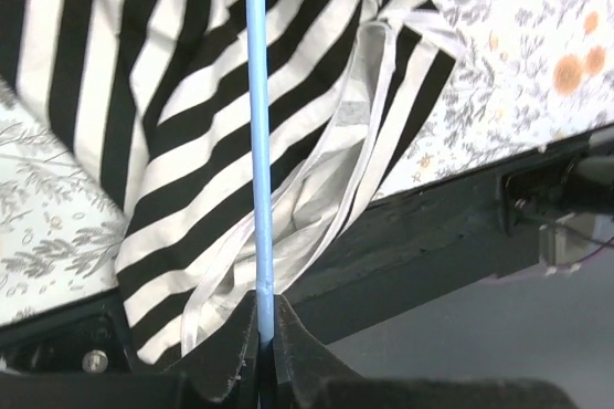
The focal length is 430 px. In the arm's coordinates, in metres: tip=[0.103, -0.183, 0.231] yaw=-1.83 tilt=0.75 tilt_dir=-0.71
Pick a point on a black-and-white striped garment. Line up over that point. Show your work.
Black-and-white striped garment: pixel (131, 67)
Going straight down, the gripper lands at: (178, 229)
Error right in the image ≈ -0.022 m
Error up in the image ≈ 0.109 m
Image right, in the arm's axes = (cos(yaw), sin(yaw)) = (cos(-1.83), sin(-1.83)) = (-0.256, -0.967)
Image up, in the arm's axes = (-sin(yaw), cos(yaw)) = (0.967, -0.256)
Move = error right · image right + error up · image up = -0.022 · (-0.256, -0.967) + 0.109 · (0.967, -0.256) = (0.111, -0.007) m
Goal = tip + move = (0.103, -0.183) + (0.111, -0.007) = (0.214, -0.190) m
Length of the move = √(0.111² + (-0.007)²) = 0.111 m
Lined up to begin with (within 0.02 m)? 0.111 ≥ 0.02, so no
